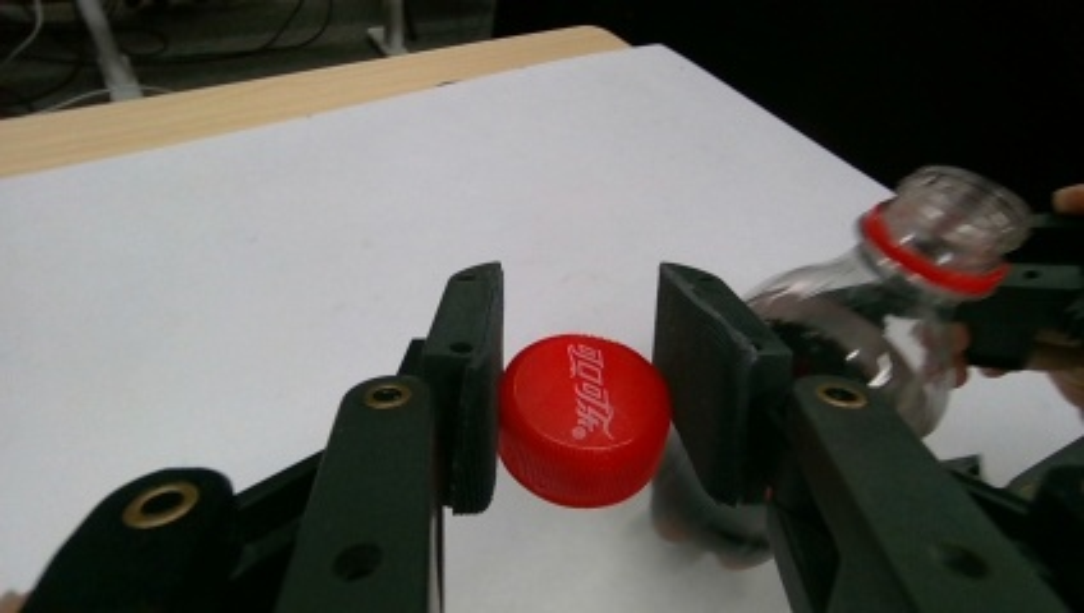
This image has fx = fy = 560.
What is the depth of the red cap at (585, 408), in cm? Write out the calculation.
Real span ≈ 3.0 cm
Edges: (585, 335), (585, 507)
Span in the image = 507 − 335 = 172 px
Distance from the camera = focal length × real span ÷ span in the image = 560 × 3.0 ÷ 172 = 9.8 cm
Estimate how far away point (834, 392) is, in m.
0.07
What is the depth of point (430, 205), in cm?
36.7
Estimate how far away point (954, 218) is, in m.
0.12
